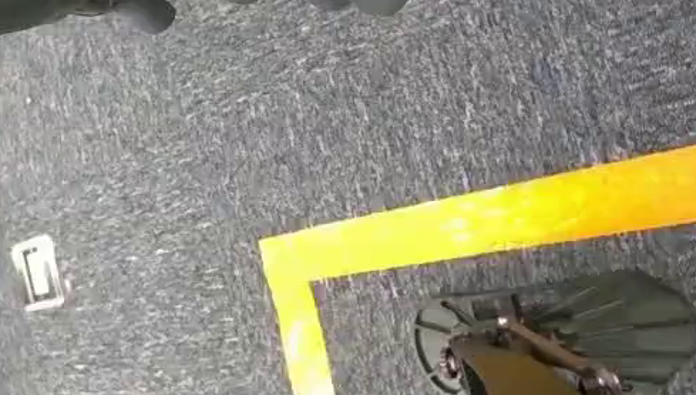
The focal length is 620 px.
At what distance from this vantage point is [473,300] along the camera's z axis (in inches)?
24.97

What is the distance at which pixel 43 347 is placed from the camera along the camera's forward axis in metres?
0.983

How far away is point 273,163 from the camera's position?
735 millimetres

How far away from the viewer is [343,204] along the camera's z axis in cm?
69.8

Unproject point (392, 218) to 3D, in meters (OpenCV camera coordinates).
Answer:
(0.045, 0.023, 0.675)

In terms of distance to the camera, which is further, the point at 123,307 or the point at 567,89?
the point at 123,307

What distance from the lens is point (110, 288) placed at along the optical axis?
2.927ft

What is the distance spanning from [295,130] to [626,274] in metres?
0.365

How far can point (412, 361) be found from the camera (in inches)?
27.03

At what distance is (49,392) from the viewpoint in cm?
98.9

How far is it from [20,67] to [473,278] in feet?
2.521

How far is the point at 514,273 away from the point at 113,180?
0.565 metres

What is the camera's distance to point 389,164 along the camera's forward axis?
66.8 cm

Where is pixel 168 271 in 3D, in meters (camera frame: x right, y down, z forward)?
(-0.251, 0.104, 0.835)

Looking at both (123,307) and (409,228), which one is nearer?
(409,228)

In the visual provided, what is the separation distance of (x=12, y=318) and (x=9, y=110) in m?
0.366

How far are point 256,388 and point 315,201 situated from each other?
0.873 feet

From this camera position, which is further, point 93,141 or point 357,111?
point 93,141

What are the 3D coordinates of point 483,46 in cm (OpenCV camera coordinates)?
(12.8, -14.6, 61.1)

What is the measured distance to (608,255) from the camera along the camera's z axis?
0.581 metres

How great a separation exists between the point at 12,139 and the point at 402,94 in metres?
0.686
